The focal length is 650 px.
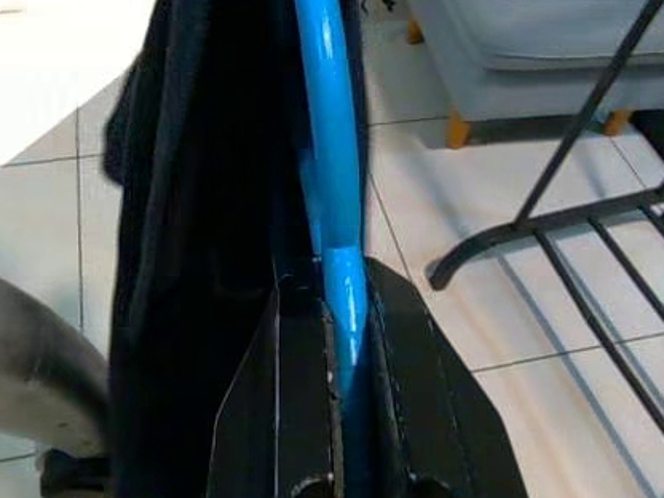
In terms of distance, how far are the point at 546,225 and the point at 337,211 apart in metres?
1.01

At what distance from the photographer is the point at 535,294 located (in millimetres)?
1091

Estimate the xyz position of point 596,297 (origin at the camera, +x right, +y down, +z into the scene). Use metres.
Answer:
(0.423, 0.076, 1.094)

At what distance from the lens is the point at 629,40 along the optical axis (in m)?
0.72

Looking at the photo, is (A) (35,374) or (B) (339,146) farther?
(A) (35,374)

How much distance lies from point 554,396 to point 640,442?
0.418ft

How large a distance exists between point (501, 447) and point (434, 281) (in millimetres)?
982

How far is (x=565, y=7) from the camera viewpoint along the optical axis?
944 mm

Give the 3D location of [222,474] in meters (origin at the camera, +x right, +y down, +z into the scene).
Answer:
(-0.012, 0.024, 0.072)

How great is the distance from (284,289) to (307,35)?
34 millimetres

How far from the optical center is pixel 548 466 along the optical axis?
3.091 ft

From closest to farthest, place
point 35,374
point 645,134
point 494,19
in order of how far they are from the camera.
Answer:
point 35,374 → point 494,19 → point 645,134

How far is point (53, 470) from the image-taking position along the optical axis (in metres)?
0.52

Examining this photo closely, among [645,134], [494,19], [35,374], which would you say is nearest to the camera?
[35,374]

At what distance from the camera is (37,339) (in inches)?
16.29

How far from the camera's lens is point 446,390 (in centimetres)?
7.7

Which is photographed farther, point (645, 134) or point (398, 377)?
point (645, 134)

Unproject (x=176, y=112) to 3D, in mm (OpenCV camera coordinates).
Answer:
(-27, -24, 110)

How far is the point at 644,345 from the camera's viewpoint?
1.06 m

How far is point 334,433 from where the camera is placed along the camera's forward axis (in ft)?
0.23

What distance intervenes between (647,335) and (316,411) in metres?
1.12

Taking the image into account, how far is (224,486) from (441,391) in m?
0.03

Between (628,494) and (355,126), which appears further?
(628,494)
